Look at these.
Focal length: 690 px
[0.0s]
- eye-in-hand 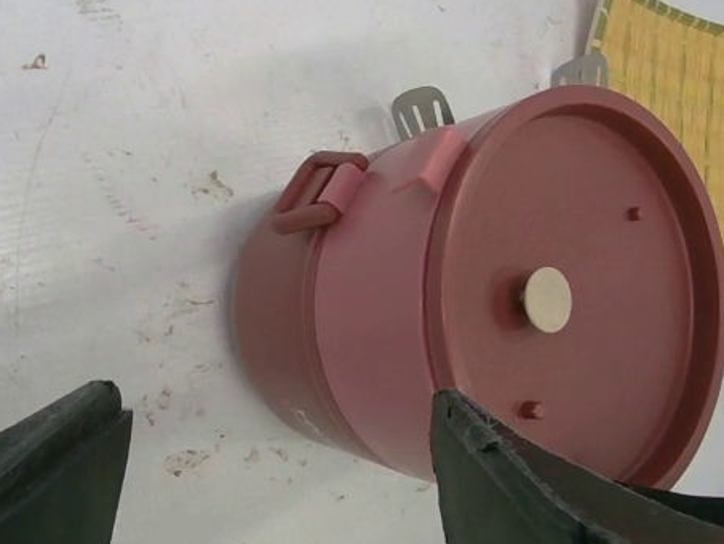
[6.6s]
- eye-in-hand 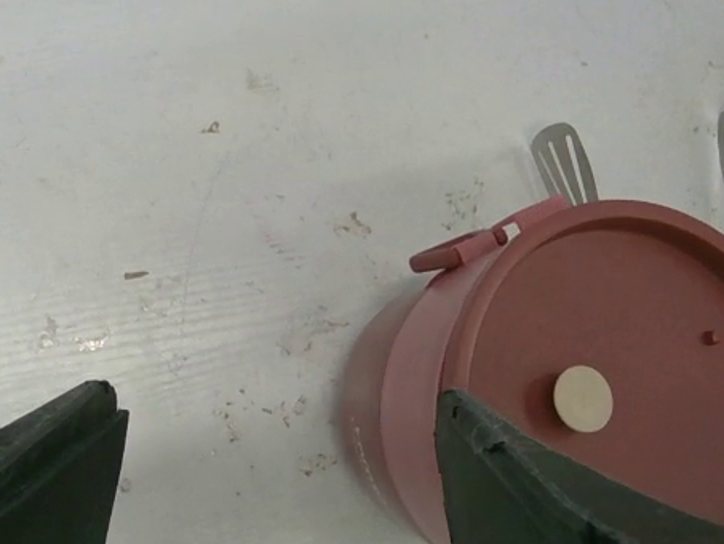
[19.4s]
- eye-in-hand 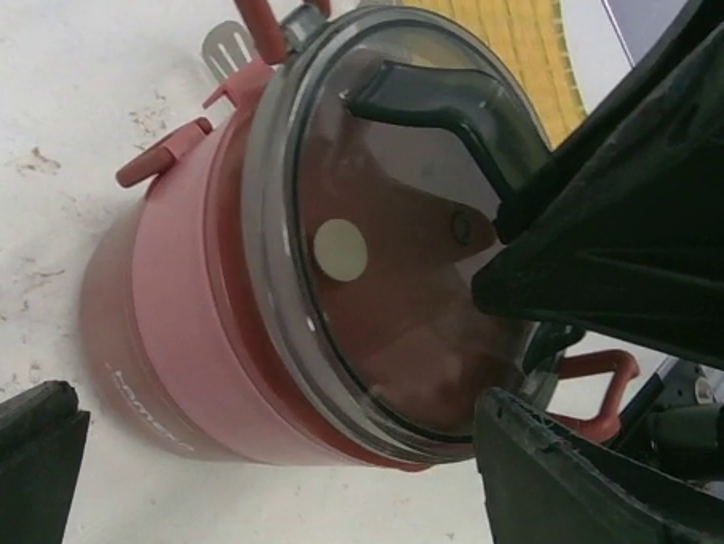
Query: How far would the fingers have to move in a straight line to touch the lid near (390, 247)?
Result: ~6.9 cm
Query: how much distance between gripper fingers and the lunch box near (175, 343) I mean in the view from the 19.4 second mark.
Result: ~9.2 cm
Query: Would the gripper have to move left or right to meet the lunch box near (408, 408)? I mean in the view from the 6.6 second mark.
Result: right
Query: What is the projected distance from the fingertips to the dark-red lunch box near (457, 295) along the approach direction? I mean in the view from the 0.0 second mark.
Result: ~5.3 cm
